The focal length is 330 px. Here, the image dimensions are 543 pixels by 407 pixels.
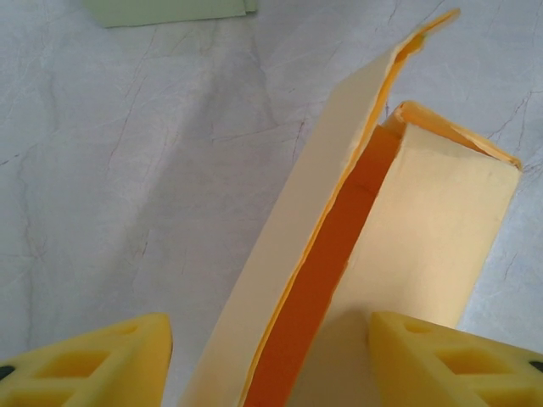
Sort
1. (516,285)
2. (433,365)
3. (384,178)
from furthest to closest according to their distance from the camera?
(516,285) > (384,178) > (433,365)

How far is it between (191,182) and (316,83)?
102 millimetres

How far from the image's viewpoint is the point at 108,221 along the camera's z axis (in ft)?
0.691

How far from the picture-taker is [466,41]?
0.212 meters

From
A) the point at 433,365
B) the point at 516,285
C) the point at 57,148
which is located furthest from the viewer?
the point at 57,148

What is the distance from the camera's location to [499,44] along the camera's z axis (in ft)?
0.690

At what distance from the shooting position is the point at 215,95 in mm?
217

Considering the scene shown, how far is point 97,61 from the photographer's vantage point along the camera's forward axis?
226mm

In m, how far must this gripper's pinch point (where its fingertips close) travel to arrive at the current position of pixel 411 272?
0.044

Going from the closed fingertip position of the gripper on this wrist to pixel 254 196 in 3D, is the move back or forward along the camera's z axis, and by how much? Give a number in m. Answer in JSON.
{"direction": "forward", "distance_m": 0.115}

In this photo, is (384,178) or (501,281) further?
(501,281)

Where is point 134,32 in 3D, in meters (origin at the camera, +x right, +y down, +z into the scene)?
(-0.091, -0.118, 0.227)

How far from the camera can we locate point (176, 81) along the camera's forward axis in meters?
0.220

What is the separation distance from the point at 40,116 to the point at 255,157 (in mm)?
150

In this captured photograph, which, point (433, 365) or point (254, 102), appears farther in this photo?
point (254, 102)

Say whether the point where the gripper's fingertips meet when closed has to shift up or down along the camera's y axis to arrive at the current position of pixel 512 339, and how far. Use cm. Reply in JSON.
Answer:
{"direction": "down", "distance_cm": 4.2}

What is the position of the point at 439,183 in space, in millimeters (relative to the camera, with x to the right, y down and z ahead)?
(51, -6, 99)

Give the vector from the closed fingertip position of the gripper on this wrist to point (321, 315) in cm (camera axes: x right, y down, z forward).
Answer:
(1.5, -0.3, 0.5)

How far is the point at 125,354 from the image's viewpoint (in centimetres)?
6.7

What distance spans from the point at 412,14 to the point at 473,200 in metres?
0.174

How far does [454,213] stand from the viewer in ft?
0.323

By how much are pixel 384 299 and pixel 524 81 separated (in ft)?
0.649

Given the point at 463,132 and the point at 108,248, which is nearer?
the point at 463,132

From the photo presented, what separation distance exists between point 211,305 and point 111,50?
184 millimetres

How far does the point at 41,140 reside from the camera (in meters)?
0.221

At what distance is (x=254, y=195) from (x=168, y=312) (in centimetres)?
8.8

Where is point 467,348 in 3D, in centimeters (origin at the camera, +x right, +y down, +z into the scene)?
(4.3, 3.0, 7.0)
